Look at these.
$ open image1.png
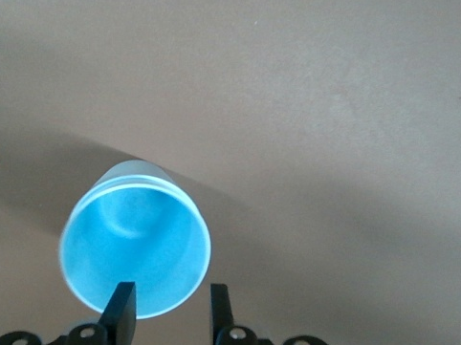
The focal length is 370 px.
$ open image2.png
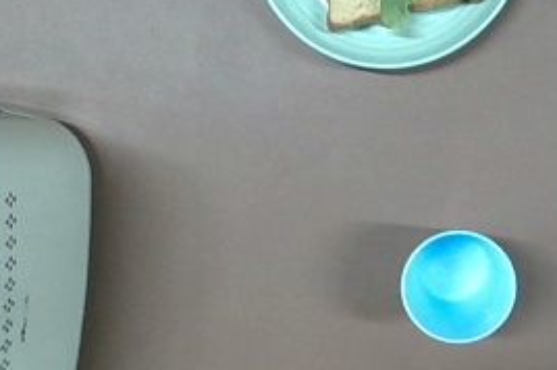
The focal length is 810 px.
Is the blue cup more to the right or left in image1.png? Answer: left
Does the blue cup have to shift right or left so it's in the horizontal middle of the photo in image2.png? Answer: left
